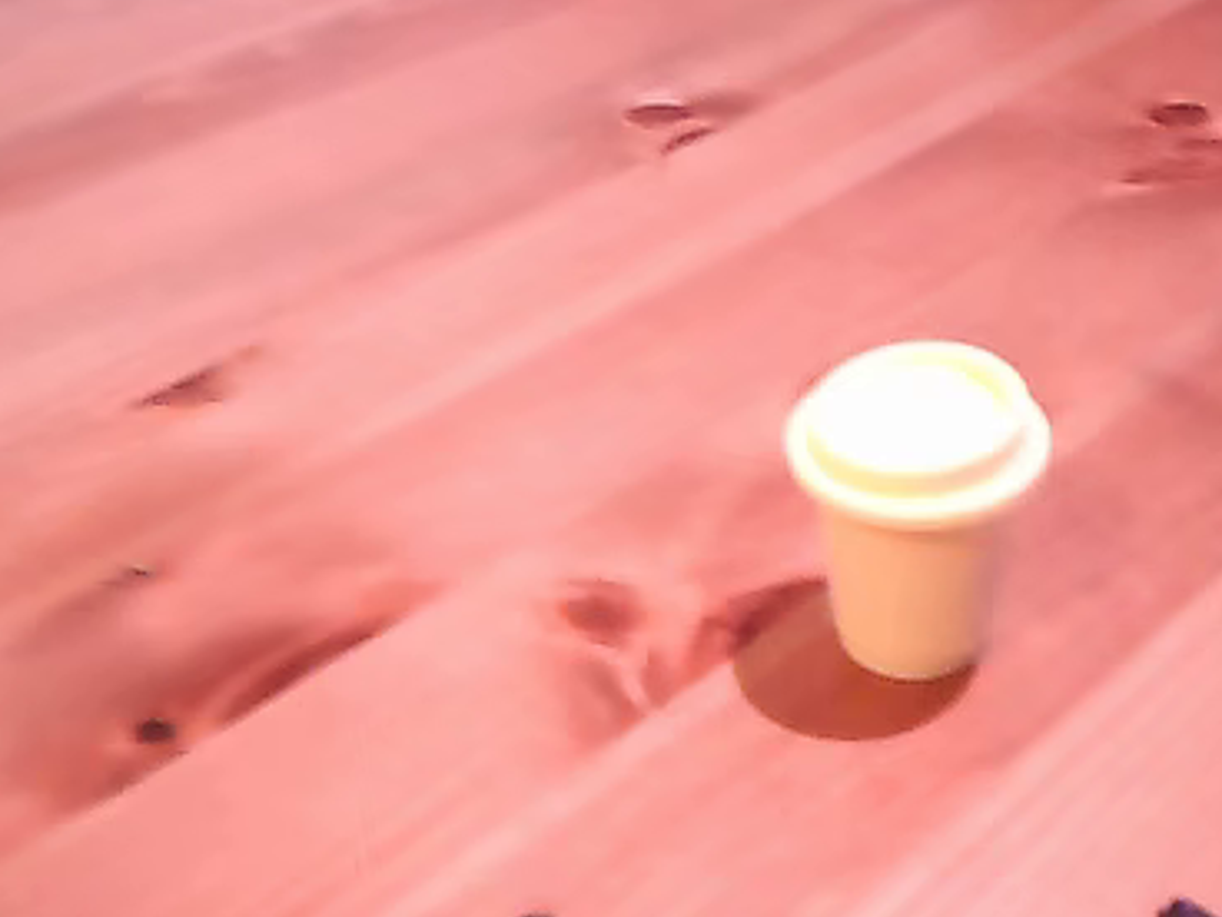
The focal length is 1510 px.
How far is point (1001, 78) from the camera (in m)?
0.39
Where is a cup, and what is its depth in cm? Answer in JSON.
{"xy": [918, 443], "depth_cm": 20.4}
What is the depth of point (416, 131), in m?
0.38
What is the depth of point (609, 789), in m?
0.21
